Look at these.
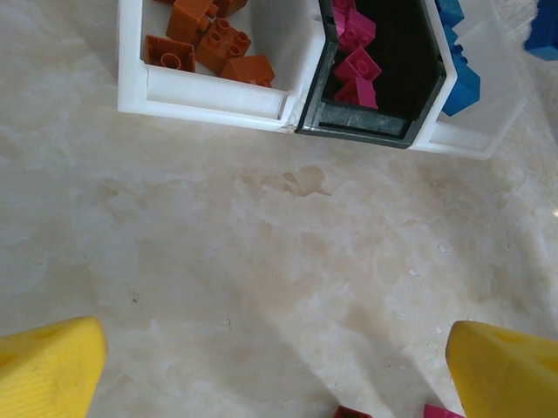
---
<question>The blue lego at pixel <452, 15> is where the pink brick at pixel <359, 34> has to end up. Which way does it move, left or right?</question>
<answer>right</answer>
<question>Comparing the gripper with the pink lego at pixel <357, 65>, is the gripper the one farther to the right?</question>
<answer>no</answer>
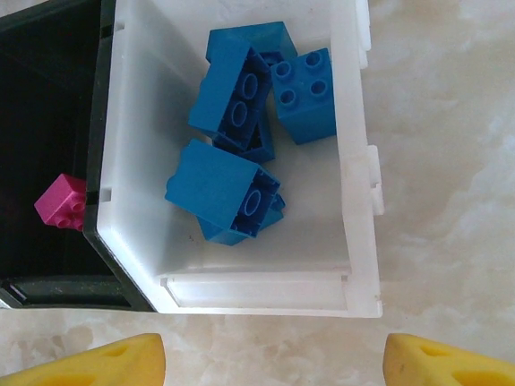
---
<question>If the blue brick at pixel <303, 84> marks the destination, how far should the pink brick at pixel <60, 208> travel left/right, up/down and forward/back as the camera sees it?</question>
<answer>right 15.7cm, up 6.1cm and back 5.6cm</answer>
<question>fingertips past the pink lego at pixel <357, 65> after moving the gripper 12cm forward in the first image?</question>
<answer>no</answer>
